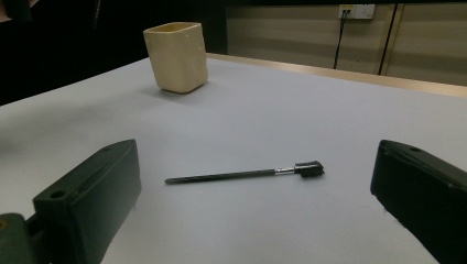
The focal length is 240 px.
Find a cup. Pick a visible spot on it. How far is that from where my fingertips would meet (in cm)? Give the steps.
Where the fingertips would meet: pixel (252, 145), depth ≈ 11.2 cm
Cup: pixel (174, 40), depth ≈ 38.3 cm
Forward = object depth - fingertip depth = 38.3 - 11.2 = 27.1 cm
Right of the fingertips ≈ -10.3 cm
Down from the fingertips ≈ -15.3 cm
Distance = sqrt(forward^2 + right^2 + down^2) = sqrt(27.1^2 + (-10.3)^2 + (-15.3)^2) = 32.8 cm
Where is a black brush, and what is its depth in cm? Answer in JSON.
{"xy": [308, 169], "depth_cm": 24.0}
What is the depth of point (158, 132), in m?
0.34
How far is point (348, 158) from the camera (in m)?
0.26
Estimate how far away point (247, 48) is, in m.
1.73
